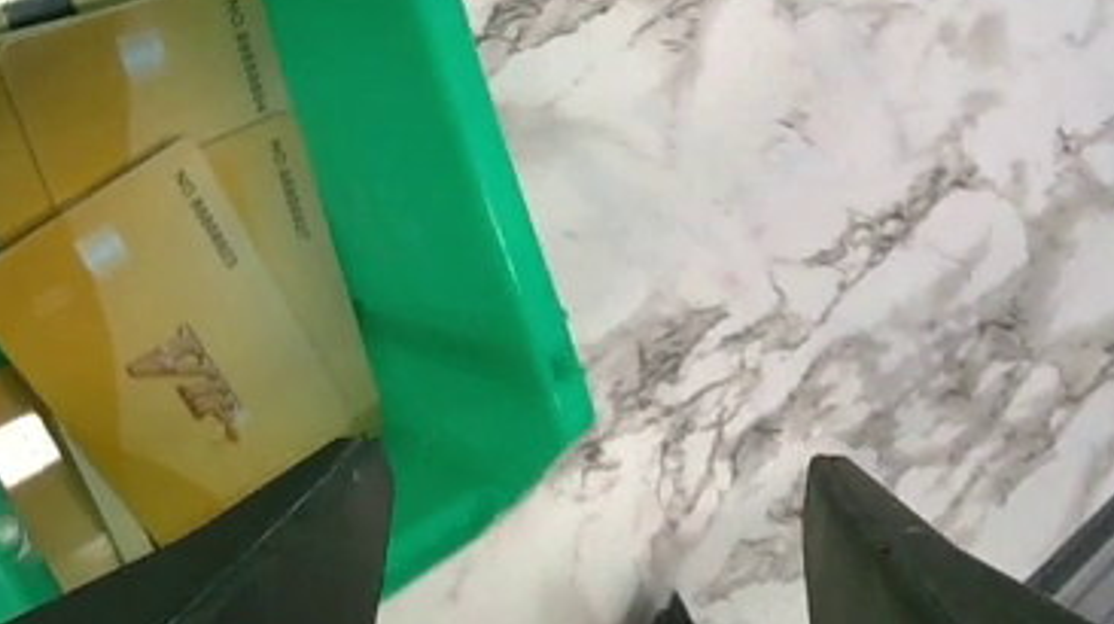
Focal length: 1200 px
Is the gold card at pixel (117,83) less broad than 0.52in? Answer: no
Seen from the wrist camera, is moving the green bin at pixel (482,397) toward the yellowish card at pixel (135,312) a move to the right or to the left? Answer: left
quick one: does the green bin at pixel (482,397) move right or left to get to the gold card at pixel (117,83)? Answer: left
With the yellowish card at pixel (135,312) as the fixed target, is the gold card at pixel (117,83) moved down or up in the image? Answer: down
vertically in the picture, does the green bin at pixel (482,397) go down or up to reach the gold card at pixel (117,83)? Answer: up
